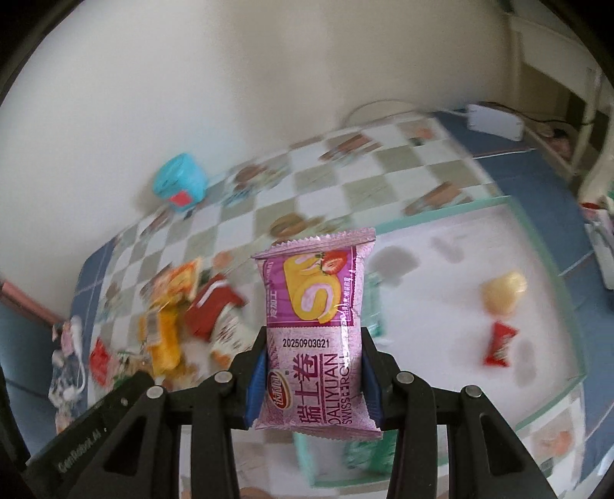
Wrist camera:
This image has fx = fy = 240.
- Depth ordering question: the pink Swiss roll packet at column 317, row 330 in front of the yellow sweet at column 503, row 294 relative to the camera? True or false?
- True
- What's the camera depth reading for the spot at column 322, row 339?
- 9.0 centimetres
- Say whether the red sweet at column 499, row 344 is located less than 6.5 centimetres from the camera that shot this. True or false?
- False
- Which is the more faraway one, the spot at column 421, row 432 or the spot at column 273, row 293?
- The spot at column 273, row 293
